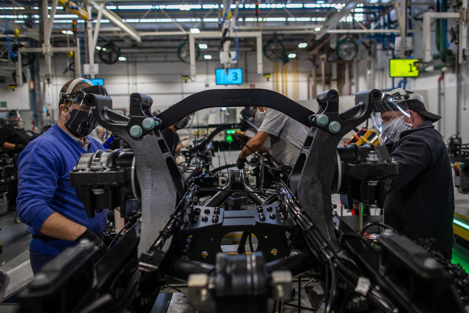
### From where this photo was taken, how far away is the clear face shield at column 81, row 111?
Approx. 1.72 m.

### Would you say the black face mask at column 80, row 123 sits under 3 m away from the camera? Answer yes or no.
Yes.

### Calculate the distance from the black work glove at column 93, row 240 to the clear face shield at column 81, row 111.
Approx. 0.61 m.

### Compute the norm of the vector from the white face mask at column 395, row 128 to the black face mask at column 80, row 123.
Approx. 1.63 m.

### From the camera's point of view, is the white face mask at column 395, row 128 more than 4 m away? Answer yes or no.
No.

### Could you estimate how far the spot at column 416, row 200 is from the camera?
Approx. 1.84 m.

